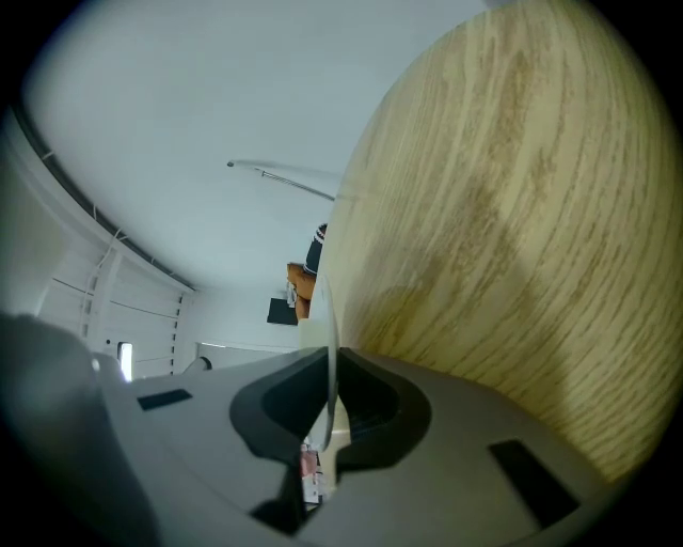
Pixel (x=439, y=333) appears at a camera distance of 6.7 cm.
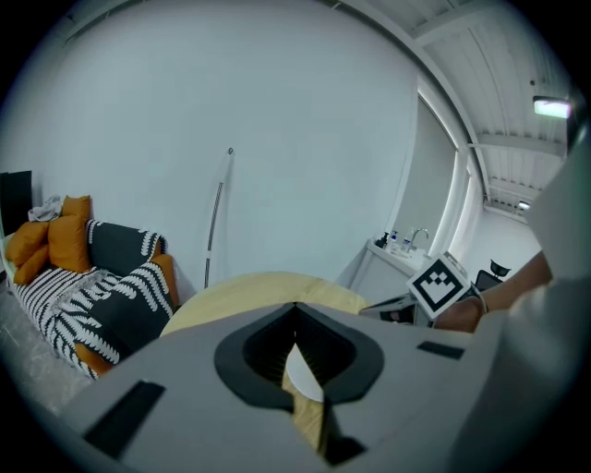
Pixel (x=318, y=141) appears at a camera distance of 66.2 cm.
